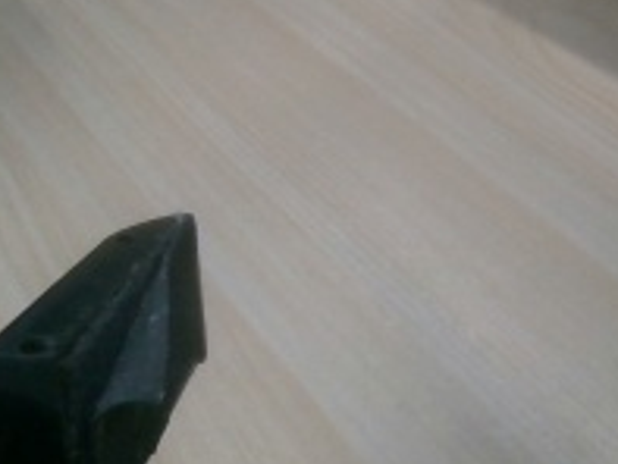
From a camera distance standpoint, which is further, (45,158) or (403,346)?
(45,158)

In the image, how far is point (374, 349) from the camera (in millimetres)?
176

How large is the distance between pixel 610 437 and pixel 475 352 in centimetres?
3.7

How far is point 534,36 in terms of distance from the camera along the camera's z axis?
23.0cm

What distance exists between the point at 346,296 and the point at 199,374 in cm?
4.3

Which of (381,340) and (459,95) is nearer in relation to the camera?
(381,340)

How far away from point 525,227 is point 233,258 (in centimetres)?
8.4

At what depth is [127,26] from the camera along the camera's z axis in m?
0.28

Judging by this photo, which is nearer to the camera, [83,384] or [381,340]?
[83,384]

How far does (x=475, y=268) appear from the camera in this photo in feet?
0.60

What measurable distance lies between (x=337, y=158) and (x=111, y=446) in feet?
0.49

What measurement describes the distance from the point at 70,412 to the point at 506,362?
0.12m

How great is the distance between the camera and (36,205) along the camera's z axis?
0.754 feet

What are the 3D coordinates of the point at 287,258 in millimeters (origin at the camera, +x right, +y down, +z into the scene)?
(-6, 7, 198)

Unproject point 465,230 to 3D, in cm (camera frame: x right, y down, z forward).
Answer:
(4.5, 0.0, 19.1)

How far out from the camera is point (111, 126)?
244 millimetres

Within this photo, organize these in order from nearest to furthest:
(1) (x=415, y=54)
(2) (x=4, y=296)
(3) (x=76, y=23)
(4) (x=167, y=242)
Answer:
(4) (x=167, y=242) → (2) (x=4, y=296) → (1) (x=415, y=54) → (3) (x=76, y=23)

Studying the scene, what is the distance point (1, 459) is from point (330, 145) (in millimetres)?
162

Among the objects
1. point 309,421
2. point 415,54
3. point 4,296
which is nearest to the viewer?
point 309,421

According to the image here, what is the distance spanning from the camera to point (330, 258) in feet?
0.64

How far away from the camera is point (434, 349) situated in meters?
0.17

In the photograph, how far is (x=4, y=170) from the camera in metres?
0.24

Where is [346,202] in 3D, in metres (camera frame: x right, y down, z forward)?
(0.012, -0.009, 0.205)
